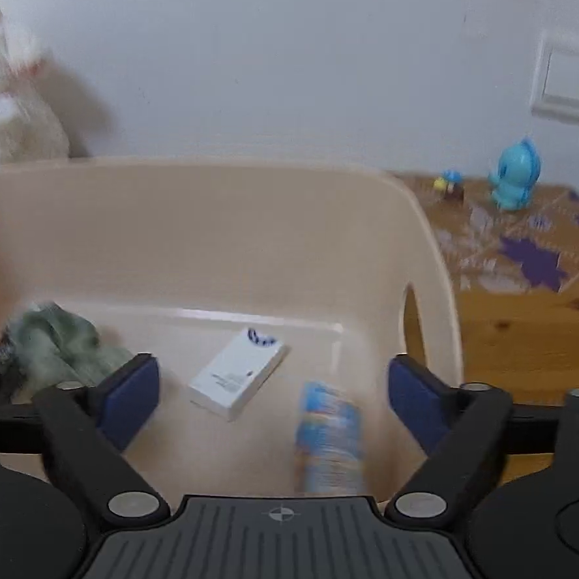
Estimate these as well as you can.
Taking depth into account, the beige plastic bin @ (180,198) and the blue tissue pack @ (330,436) are 16.6 centimeters apart.
Taking depth into account, the white card box @ (238,374) and the blue toy @ (516,175) are 34.6 centimeters apart.
Depth-wise, of the blue toy @ (516,175) and the beige plastic bin @ (180,198), the nearer is the beige plastic bin.
The span of the white card box @ (238,374) from edge to edge is 3.4 centimeters.
The camera sees the blue tissue pack @ (330,436) at a depth of 23.7 centimeters.
